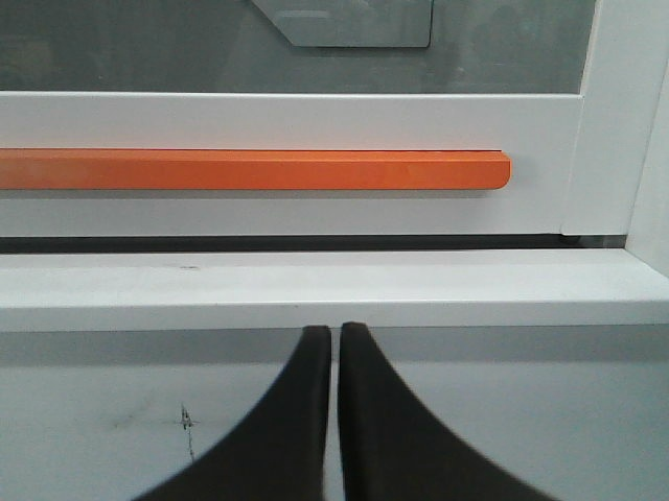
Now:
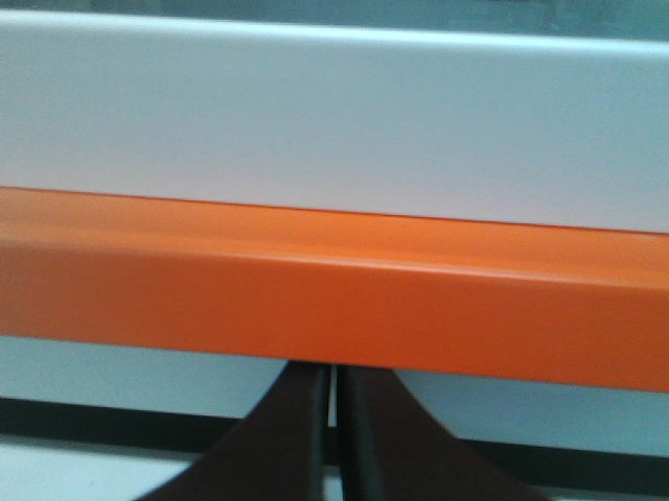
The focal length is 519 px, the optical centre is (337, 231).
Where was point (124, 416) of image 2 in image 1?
[183, 241]
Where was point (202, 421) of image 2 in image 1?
[217, 239]
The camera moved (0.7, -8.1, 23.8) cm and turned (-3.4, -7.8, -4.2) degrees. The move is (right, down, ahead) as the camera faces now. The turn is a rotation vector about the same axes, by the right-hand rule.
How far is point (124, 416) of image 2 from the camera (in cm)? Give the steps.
Same point in image 1: (183, 241)
Lens distortion: small
Corrected for the turn = (183, 241) rotated by (3.4, 7.8, 4.2) degrees = (258, 202)
Disparity in y = 202 - 416 = -214 px
Pixels from centre = 202 - 231 = -29 px
Depth = (focal length · move down - pixels from centre · move ahead) / disparity = (519 · (-8.1) - (-29) · 23.8) / (-214) = (-4203.9 - (-690.2)) / (-214) = -3513.7 / (-214) = 16.4 cm
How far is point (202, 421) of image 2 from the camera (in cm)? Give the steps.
Same point in image 1: (217, 239)
Lens distortion: small
Corrected for the turn = (217, 239) rotated by (3.4, 7.8, 4.2) degrees = (290, 202)
Disparity in y = 202 - 421 = -219 px
Pixels from centre = 202 - 231 = -29 px
Depth = (focal length · move down - pixels from centre · move ahead) / disparity = (519 · (-8.1) - (-29) · 23.8) / (-219) = (-4203.9 - (-690.2)) / (-219) = -3513.7 / (-219) = 16.0 cm
